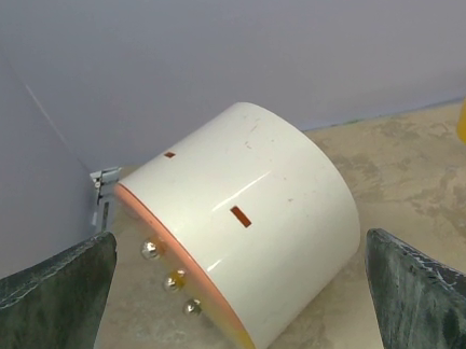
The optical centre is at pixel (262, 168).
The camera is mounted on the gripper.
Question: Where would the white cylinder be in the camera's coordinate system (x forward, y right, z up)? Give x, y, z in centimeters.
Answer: (38.1, -1.2, -3.6)

